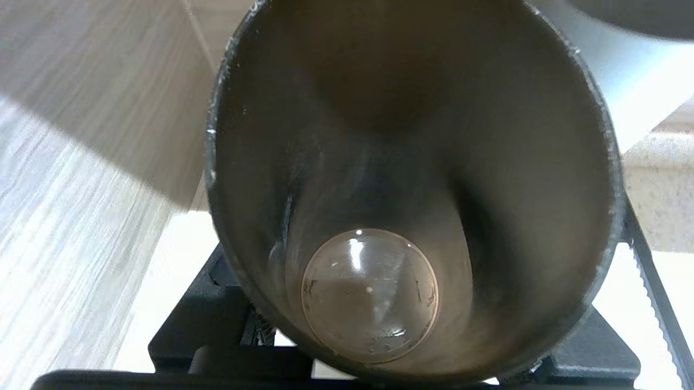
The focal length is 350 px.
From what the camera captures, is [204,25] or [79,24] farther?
[204,25]

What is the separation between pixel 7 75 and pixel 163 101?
8.4 centimetres

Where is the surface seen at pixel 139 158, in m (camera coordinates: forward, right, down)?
(0.185, -0.111, -0.024)

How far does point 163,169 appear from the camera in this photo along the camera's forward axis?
0.21 meters

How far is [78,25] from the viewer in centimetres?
14.5

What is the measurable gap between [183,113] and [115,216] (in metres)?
0.09

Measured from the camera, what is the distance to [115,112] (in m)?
0.17

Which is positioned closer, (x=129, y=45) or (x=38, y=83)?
(x=38, y=83)

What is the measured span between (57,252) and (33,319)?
0.03 m

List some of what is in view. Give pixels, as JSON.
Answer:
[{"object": "dark cup", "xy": [412, 178]}]

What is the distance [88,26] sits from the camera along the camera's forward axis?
14.9 centimetres

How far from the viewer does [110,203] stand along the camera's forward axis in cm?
16.6

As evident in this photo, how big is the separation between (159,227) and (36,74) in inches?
3.82

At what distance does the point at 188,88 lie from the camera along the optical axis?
0.23 m

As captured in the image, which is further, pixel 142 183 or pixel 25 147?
pixel 142 183

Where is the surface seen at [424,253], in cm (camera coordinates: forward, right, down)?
(15.9, 3.5, 2.3)

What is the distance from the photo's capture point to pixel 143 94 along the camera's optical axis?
0.19 m

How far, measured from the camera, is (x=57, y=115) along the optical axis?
137mm
